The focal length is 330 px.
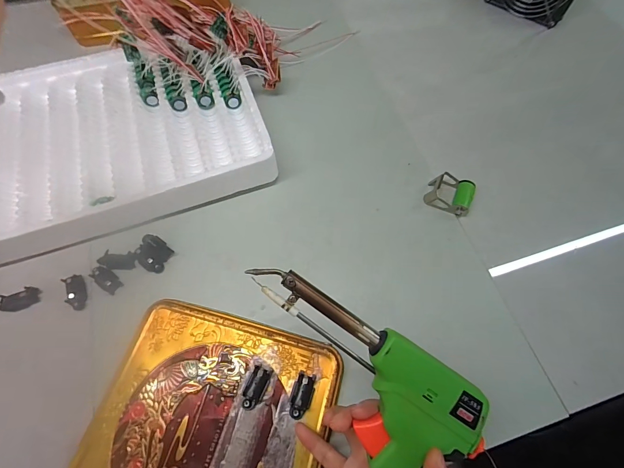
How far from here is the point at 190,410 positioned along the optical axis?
0.280 meters

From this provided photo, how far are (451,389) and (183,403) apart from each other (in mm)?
217

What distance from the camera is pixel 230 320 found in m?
0.313

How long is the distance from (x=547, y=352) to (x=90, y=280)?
2.526ft

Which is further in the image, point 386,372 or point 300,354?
point 300,354

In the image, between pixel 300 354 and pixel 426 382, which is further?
pixel 300 354

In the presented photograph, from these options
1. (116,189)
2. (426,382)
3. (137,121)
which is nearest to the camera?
(426,382)

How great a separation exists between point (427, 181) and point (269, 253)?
0.207 meters

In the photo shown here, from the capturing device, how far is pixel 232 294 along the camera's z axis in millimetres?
336

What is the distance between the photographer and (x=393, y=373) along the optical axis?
0.220 meters

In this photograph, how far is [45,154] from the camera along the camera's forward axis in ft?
1.245

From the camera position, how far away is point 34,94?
0.417 meters

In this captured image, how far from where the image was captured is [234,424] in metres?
0.274

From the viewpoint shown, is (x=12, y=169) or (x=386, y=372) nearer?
(x=386, y=372)

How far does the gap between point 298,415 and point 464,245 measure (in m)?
0.242

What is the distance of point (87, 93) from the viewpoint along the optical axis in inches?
16.65

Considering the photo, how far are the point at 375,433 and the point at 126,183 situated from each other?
33.8 centimetres

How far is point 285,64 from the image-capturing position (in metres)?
0.466

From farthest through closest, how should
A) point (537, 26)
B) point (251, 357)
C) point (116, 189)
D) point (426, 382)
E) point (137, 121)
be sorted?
point (537, 26) → point (137, 121) → point (116, 189) → point (251, 357) → point (426, 382)

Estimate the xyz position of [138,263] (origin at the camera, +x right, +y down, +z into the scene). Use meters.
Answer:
(-0.184, 0.032, 0.350)

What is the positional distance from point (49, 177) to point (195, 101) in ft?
0.604

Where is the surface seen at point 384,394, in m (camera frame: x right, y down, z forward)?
(0.050, 0.110, 0.225)

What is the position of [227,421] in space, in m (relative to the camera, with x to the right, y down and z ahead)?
(-0.071, 0.157, 0.276)
